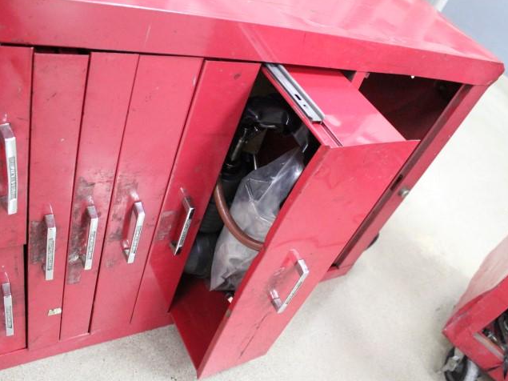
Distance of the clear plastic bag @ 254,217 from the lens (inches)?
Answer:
45.8 in.
